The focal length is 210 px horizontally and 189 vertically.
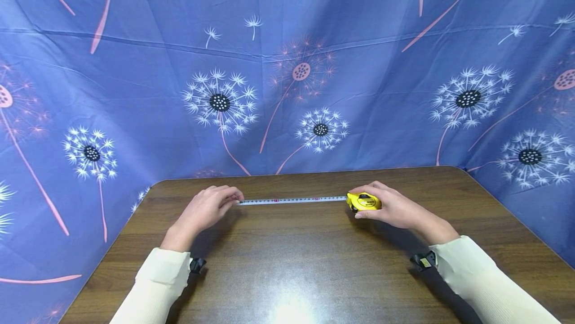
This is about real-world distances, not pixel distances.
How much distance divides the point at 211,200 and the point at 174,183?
343mm

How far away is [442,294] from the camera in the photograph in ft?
1.31

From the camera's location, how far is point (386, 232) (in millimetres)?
504

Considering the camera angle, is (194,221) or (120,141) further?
(120,141)

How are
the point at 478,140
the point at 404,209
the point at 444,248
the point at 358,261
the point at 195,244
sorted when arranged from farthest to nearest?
1. the point at 478,140
2. the point at 195,244
3. the point at 358,261
4. the point at 404,209
5. the point at 444,248

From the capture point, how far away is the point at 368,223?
1.722 feet

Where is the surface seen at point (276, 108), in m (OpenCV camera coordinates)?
(-0.015, -0.147, 0.516)

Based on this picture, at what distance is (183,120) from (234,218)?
31.4 centimetres

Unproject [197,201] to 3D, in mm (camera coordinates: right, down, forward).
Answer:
(-177, 92, 438)

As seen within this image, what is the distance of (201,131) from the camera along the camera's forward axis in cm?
57.0

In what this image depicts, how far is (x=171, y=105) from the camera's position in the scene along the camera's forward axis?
0.51 meters

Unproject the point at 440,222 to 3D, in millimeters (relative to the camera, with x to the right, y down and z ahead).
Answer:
(285, 120, 375)

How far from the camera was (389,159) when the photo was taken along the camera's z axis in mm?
677

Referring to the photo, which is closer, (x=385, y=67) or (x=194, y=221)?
(x=194, y=221)

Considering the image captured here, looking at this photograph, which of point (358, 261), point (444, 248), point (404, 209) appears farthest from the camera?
point (358, 261)

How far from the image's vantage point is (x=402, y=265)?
0.44 m

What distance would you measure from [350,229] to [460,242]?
21.9cm

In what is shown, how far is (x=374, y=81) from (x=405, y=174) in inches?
14.32

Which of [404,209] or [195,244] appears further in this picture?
[195,244]

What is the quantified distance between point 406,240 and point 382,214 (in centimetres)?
12.9

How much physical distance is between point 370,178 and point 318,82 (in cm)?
37.4

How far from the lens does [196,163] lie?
0.65 meters

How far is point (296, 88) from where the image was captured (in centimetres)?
48.7
